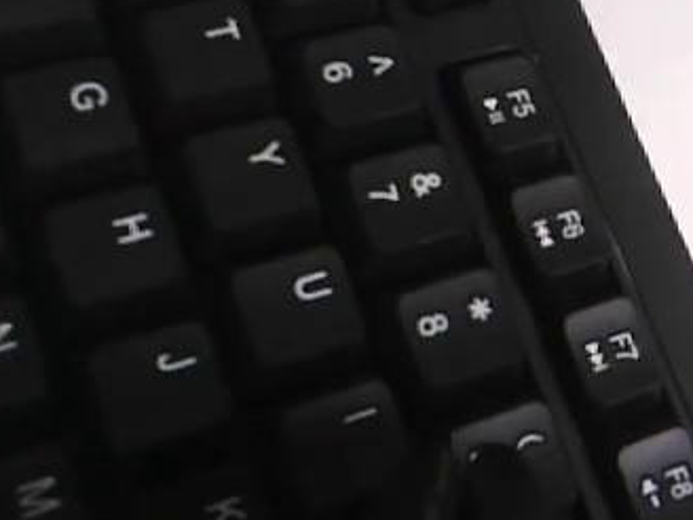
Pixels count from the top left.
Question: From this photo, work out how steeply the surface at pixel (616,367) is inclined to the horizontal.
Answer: About 2°

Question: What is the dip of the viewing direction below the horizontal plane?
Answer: About 70°

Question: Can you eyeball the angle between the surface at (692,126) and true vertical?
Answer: About 90°

